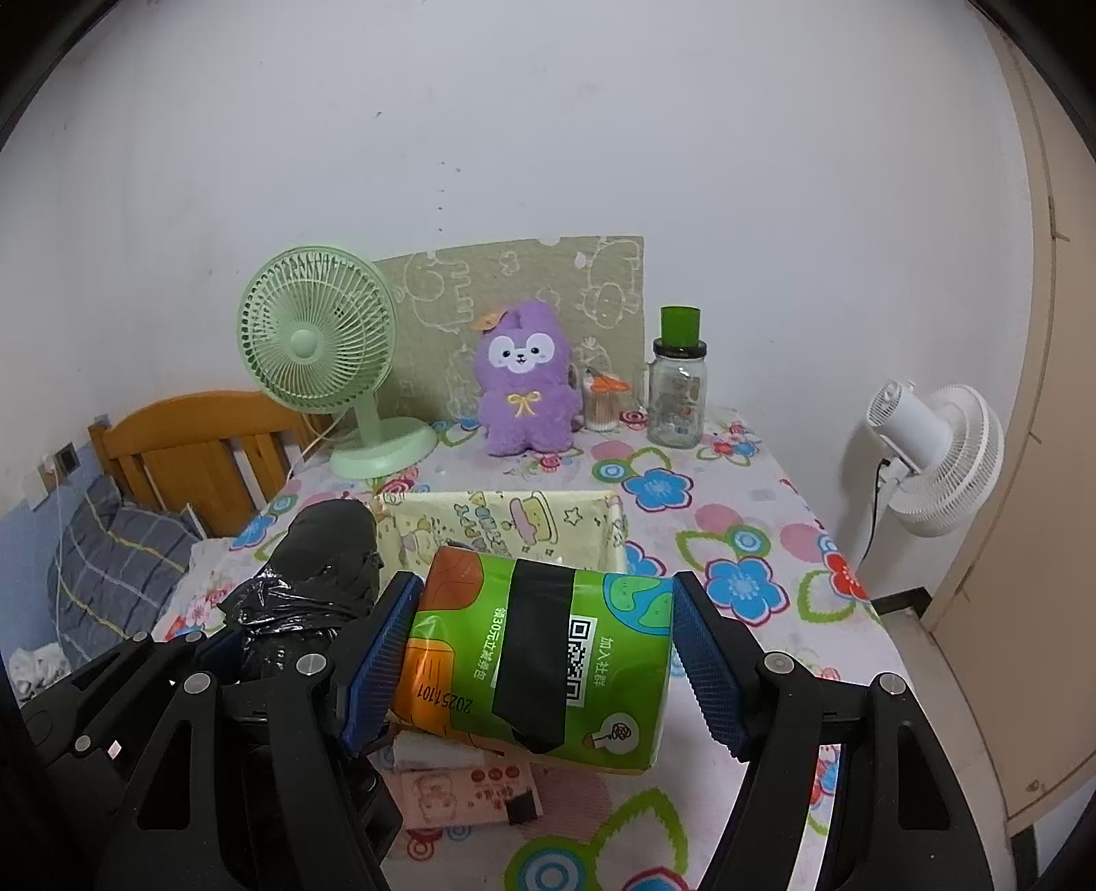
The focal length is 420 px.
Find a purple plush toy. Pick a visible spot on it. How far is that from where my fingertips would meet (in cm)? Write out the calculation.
Where the fingertips would meet: pixel (548, 586), depth ≈ 12.9 cm
Purple plush toy: pixel (531, 404), depth ≈ 54.9 cm
Forward = object depth - fingertip depth = 54.9 - 12.9 = 42.0 cm
Right of the fingertips ≈ -1.9 cm
Down from the fingertips ≈ -12.3 cm
Straight-line distance = sqrt(forward^2 + right^2 + down^2) = sqrt(42.0^2 + (-1.9)^2 + (-12.3)^2) = 43.8 cm
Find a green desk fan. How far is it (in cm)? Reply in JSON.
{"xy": [317, 314], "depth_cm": 40.1}
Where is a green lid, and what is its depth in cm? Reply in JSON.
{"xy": [679, 320], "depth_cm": 48.4}
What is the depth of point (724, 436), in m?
0.58
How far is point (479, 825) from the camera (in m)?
0.18
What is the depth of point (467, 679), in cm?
9.7
